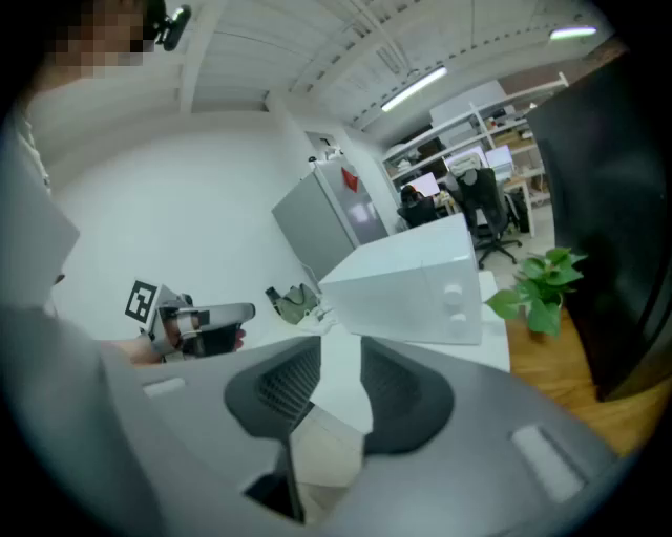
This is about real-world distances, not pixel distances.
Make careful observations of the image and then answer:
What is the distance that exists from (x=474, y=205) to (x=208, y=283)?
2.283m

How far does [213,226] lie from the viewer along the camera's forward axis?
87.6 centimetres

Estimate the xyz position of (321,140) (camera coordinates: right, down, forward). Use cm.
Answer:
(-17.6, -135.4, 146.0)

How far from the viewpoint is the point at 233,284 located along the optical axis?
909 millimetres

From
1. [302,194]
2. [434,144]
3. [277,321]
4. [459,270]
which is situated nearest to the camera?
[459,270]

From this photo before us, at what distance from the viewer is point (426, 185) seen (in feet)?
7.156

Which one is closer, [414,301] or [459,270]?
[459,270]

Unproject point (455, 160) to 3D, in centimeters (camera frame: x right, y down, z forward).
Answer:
(105.2, -92.9, 107.8)

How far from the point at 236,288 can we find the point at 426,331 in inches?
41.13

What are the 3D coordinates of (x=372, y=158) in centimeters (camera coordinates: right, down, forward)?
(66.1, -204.1, 269.8)

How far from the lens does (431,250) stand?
32.7 cm

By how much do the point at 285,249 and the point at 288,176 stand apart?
71.3 centimetres

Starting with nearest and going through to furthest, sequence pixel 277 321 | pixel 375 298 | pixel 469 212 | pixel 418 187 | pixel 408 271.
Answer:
pixel 408 271, pixel 375 298, pixel 277 321, pixel 469 212, pixel 418 187

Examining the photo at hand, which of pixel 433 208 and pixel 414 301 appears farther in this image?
pixel 433 208

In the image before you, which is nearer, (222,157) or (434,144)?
(222,157)

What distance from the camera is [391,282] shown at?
35.4 cm

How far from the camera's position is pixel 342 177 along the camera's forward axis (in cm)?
91.3

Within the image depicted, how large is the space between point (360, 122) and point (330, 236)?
335.0 centimetres

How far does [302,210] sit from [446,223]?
2.644ft

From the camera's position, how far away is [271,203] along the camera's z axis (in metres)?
1.177

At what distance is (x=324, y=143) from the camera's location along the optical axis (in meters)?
1.485

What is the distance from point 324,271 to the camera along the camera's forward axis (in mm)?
1121

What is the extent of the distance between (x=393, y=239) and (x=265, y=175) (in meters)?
1.222
